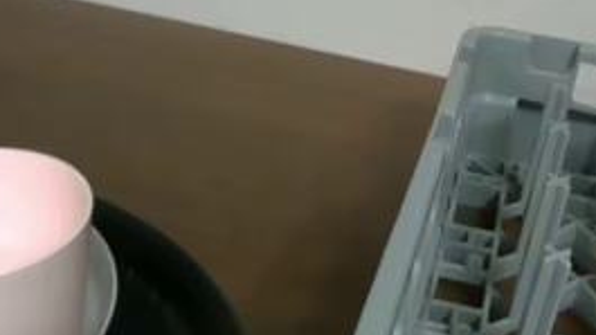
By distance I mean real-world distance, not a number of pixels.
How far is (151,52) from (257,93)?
0.109m

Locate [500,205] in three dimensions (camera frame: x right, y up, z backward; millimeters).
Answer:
(122, -23, -427)

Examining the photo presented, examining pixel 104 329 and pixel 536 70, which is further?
pixel 536 70

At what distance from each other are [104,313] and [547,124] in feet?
0.848

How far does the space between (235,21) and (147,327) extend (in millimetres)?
385

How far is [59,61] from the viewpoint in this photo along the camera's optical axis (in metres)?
0.597

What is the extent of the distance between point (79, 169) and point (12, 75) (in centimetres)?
14.8

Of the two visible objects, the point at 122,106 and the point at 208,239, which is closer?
the point at 208,239

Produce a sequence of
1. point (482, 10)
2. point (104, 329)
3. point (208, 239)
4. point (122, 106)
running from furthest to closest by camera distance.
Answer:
1. point (482, 10)
2. point (122, 106)
3. point (208, 239)
4. point (104, 329)

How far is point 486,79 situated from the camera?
441 millimetres

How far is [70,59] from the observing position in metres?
0.603

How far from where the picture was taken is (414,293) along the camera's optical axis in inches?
10.70

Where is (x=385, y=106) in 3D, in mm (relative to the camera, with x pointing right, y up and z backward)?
(70, 48, -569)

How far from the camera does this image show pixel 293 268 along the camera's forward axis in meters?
0.395

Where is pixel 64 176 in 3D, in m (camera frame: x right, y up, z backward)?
(-0.086, -0.003, -0.288)

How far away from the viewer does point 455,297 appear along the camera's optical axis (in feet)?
1.210

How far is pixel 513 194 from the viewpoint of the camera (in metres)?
0.437

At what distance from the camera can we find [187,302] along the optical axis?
347mm

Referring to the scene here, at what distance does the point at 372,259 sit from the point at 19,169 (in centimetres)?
19.0

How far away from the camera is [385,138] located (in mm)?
526

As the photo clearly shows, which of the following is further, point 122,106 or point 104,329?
point 122,106

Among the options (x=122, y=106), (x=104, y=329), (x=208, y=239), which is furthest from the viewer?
(x=122, y=106)

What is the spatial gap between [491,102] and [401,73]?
7.25 inches
